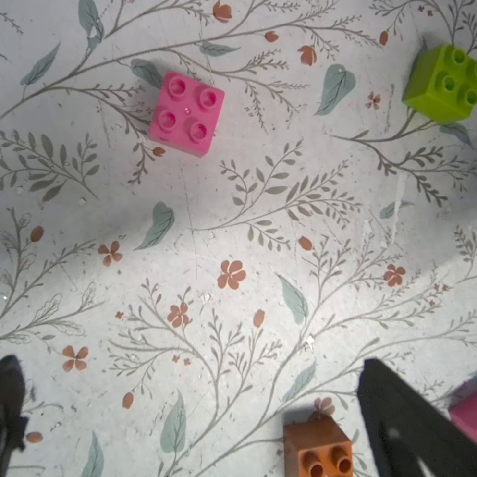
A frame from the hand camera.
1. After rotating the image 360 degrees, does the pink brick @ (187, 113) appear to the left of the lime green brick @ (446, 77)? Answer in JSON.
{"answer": "yes"}
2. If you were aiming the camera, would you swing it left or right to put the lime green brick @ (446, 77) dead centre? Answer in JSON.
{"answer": "right"}
